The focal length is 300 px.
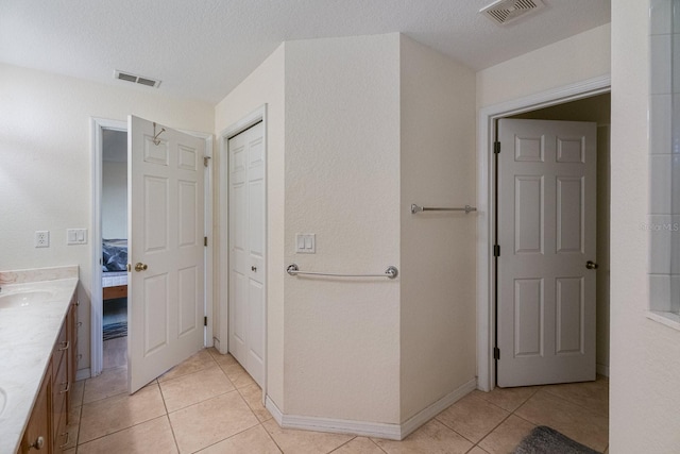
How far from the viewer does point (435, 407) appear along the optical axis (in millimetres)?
1919

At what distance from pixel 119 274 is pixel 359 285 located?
3151mm

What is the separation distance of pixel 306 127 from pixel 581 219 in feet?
7.00

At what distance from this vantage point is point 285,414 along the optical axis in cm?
180

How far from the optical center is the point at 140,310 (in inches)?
86.2

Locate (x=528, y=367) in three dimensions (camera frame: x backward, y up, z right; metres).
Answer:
(-2.23, -1.04, 1.40)

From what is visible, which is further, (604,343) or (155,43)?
(604,343)

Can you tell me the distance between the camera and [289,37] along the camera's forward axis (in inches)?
68.9

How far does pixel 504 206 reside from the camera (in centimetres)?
218

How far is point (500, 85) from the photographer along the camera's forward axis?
206 cm

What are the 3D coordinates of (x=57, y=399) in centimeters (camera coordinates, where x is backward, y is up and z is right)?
(-133, -77, -126)

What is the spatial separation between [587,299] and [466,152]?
1.46m

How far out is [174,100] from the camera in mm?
2627

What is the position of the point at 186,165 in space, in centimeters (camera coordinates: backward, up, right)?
(-257, 53, -132)

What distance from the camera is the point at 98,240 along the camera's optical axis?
236 centimetres

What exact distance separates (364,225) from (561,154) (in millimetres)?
1662

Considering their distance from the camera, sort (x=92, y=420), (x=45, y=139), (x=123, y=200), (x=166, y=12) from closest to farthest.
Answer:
(x=166, y=12)
(x=92, y=420)
(x=45, y=139)
(x=123, y=200)

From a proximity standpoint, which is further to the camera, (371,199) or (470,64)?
(470,64)

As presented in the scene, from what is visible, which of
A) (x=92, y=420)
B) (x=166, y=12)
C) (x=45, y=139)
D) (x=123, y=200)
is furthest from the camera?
(x=123, y=200)

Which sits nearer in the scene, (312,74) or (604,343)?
(312,74)

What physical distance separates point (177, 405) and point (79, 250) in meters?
1.40

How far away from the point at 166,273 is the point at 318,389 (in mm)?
1531

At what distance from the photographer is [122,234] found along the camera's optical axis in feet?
16.0
